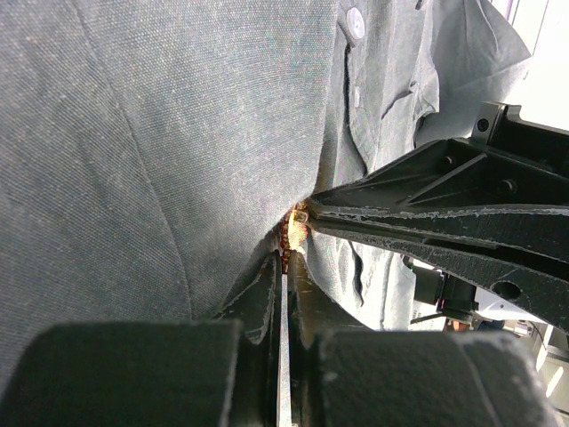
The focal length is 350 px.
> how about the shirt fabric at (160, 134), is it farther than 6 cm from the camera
Yes.
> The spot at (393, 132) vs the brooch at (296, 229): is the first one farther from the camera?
Yes.
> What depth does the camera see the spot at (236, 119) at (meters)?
Somewhere near 0.091 m.
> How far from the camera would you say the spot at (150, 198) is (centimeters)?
I'd say 7.5 cm.
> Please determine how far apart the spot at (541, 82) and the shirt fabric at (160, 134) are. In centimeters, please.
I'd say 80.5 cm.
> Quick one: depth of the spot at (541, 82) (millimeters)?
The spot at (541, 82) sits about 653 mm away.
